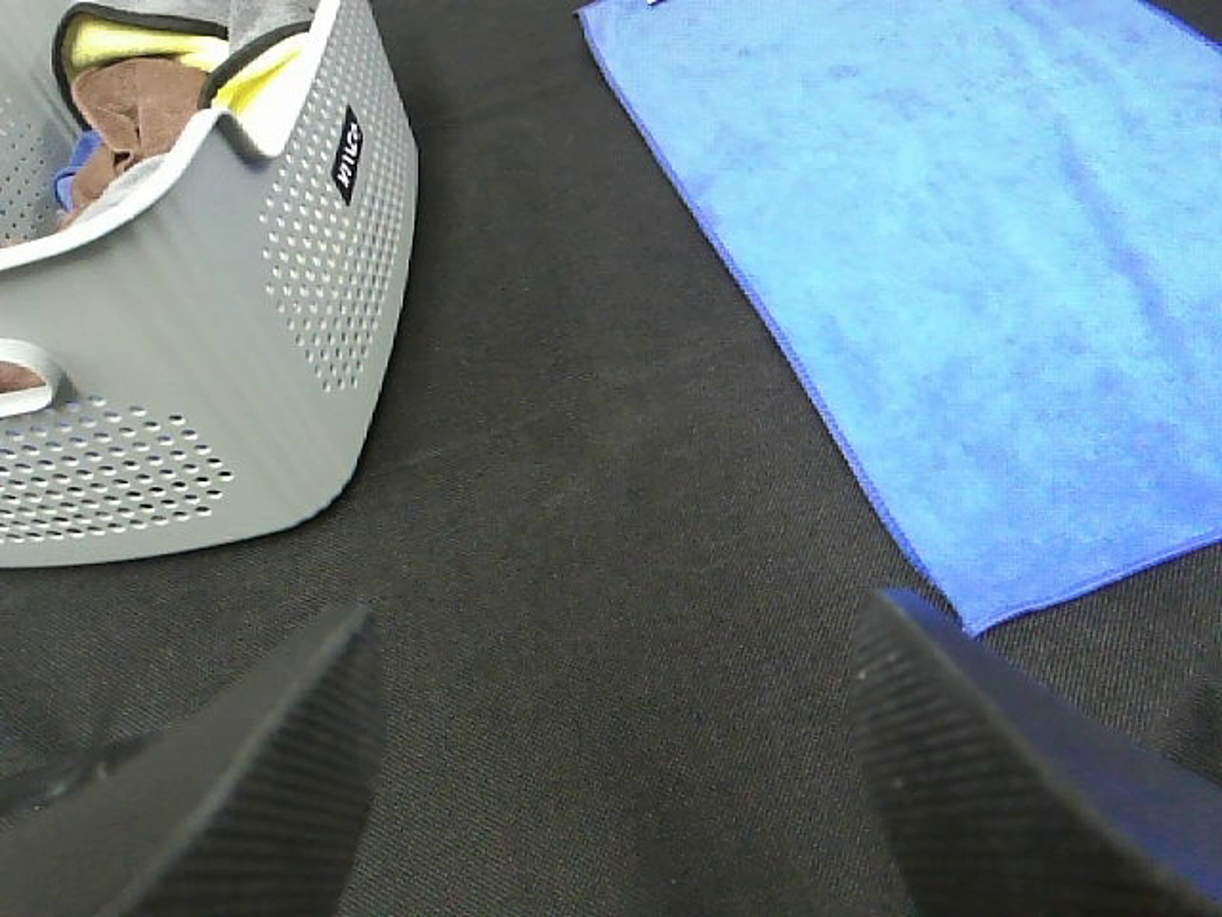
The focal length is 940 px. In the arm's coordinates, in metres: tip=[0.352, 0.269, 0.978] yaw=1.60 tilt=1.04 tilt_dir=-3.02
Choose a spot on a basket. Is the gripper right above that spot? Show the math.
Basket: at (231, 325)
Spot straight below the gripper: below the picture
Error right in the picture ≈ -0.154 m
Error up in the picture ≈ 0.191 m
Picture right, in the arm's axes = (cos(yaw), sin(yaw)) = (cos(1.60), sin(1.60)) = (-0.029, 1.000)
Picture up, in the arm's axes = (-sin(yaw), cos(yaw)) = (-1.000, -0.029)
Move = error right · picture right + error up · picture up = -0.154 · (-0.029, 1.000) + 0.191 · (-1.000, -0.029) = (-0.187, -0.160) m
Target = tip + move = (0.352, 0.269) + (-0.187, -0.160) = (0.165, 0.109) m
Length of the move = √((-0.187)² + (-0.160)²) = 0.246 m
Lined up (within 0.02 m)? 0.246 ≥ 0.02, so no
